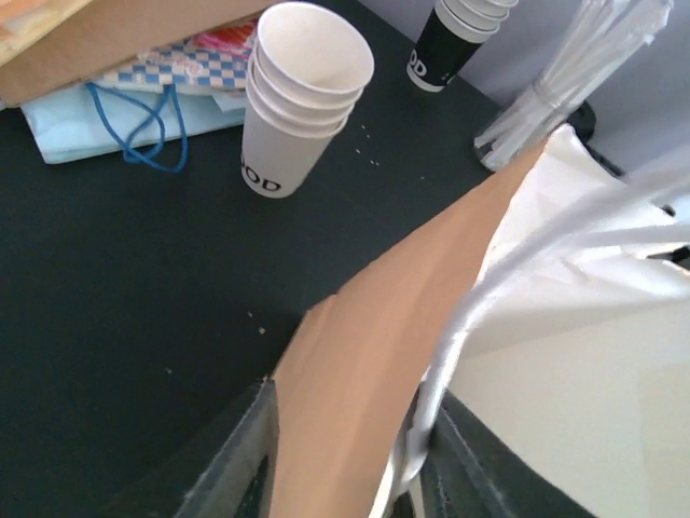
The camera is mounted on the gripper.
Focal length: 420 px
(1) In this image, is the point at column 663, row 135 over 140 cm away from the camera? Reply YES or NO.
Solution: NO
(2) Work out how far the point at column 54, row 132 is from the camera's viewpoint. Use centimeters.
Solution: 35.4
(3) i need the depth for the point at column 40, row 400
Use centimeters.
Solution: 28.9
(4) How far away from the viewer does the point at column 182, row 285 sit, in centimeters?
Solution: 35.8
